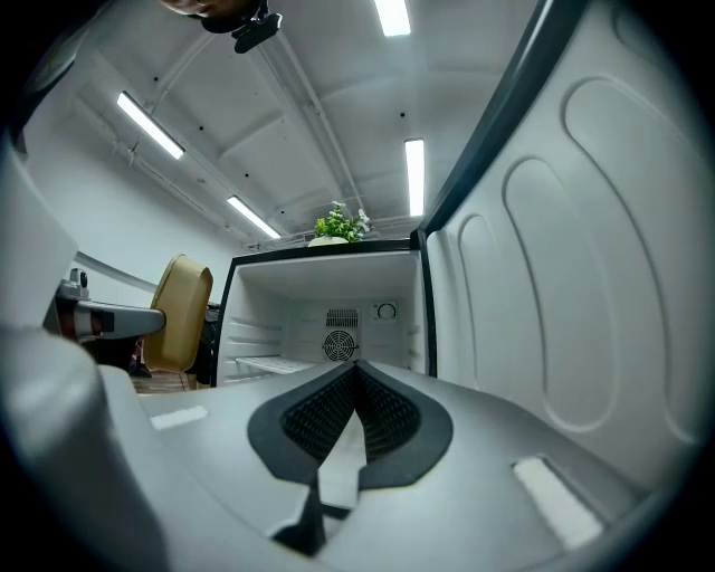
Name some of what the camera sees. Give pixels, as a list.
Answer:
- container [180, 314]

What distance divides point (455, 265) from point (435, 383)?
0.112 metres

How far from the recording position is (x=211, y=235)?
288.6 centimetres

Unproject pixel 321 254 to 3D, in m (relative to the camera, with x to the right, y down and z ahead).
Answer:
(-0.065, -0.049, 0.286)

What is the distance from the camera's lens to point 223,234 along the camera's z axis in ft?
10.407

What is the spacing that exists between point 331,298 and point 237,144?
2.983 meters

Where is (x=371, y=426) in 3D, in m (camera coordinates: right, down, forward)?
(0.008, 0.087, 0.083)

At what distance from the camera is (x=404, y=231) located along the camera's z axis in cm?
330.3

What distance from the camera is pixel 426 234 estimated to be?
0.197 m

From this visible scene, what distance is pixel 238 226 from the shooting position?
3.165 meters

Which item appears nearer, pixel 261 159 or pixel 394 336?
pixel 394 336

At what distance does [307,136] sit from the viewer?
1737mm

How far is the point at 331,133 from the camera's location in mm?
1732

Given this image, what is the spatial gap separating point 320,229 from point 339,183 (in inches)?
105.11

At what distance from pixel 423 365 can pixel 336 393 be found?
159 millimetres

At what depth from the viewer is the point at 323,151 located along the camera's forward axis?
204.4cm

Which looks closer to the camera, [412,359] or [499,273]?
[499,273]

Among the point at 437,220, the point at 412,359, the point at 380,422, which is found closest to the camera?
the point at 380,422
